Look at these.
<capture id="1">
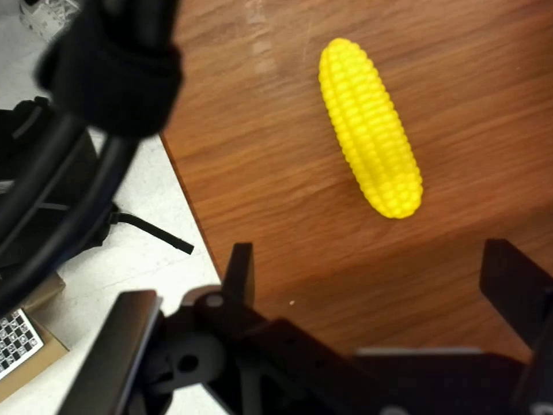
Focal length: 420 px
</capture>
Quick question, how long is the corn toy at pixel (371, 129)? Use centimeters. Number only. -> 9.3
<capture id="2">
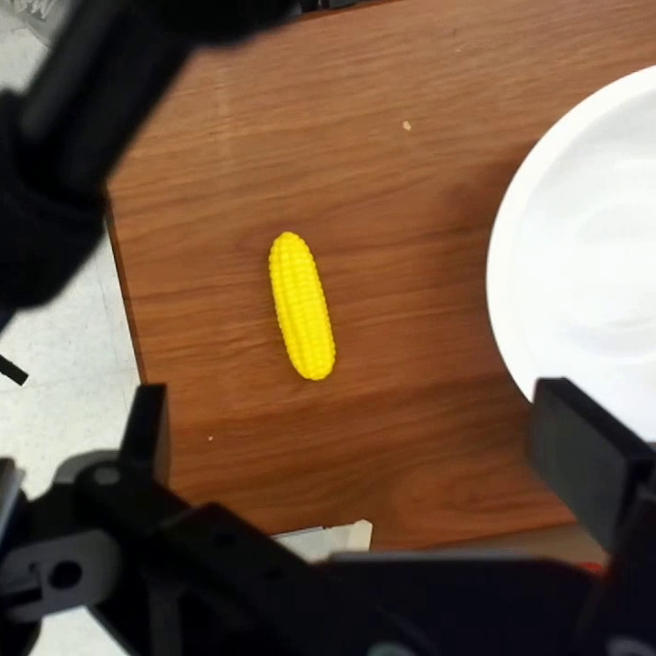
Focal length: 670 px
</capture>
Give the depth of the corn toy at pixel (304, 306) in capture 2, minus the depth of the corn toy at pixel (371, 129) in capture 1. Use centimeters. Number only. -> 20.7
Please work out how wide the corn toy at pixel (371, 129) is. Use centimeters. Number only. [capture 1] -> 3.0
